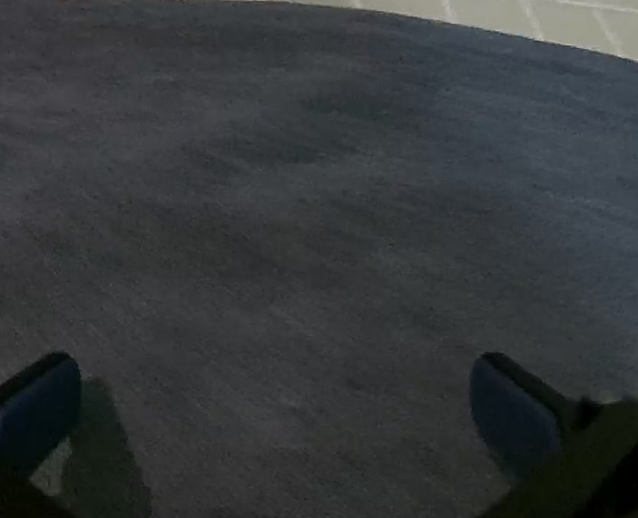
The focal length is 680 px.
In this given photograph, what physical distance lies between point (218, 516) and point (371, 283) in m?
0.07

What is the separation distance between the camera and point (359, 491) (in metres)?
0.15

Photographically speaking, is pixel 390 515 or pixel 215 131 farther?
pixel 215 131

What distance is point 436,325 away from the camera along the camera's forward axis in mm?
180

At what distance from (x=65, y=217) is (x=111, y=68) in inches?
2.50

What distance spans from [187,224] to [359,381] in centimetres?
6.5

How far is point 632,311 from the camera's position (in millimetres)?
189

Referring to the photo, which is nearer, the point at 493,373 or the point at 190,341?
the point at 493,373

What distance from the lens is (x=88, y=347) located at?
16.7 centimetres

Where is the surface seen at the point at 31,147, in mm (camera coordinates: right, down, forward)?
(-91, -34, 200)

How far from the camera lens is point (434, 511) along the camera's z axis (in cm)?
15.3

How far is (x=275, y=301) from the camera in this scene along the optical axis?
0.18 metres

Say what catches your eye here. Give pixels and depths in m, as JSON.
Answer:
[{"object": "denim", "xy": [269, 183], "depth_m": 0.199}]

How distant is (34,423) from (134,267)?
7.6 centimetres

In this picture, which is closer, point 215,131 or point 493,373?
point 493,373

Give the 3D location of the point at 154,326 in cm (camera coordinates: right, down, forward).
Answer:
(-4.2, 1.8, 17.3)

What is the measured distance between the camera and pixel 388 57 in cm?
23.5

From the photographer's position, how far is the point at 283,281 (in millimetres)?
183
